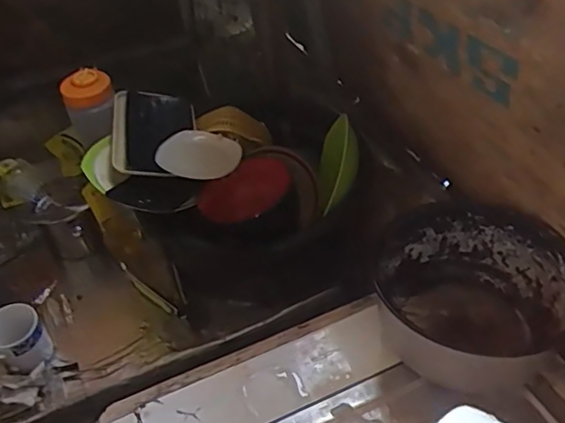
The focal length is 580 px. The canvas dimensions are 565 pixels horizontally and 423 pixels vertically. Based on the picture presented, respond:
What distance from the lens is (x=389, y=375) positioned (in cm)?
74.1

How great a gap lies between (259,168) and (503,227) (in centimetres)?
39.8

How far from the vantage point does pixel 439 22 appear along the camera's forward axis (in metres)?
0.737

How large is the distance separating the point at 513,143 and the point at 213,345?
574 mm

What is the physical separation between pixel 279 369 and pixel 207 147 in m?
0.420

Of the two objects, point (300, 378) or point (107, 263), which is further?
point (107, 263)

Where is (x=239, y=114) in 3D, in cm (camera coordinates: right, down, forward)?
(-7.9, -17.9, 107.2)

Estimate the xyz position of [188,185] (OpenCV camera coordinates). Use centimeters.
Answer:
(-15.1, -4.3, 93.0)

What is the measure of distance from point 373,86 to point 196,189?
437 mm

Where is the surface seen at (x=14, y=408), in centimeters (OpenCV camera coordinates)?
(-41.9, 30.7, 89.3)

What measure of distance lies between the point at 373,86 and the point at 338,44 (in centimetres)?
16.8

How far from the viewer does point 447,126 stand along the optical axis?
0.947 metres

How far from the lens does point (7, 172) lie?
1.241 metres

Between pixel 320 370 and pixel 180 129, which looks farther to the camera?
pixel 180 129

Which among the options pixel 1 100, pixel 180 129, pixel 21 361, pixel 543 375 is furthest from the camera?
pixel 1 100

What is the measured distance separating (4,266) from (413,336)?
826 mm

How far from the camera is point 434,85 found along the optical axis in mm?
891

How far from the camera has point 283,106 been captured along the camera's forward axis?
4.620ft

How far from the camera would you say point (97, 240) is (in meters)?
1.120

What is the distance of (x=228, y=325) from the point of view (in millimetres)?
1010

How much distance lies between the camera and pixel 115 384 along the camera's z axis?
3.122ft

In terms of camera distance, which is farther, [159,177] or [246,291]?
[246,291]

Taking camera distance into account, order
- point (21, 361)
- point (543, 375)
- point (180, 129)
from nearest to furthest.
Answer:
1. point (543, 375)
2. point (21, 361)
3. point (180, 129)
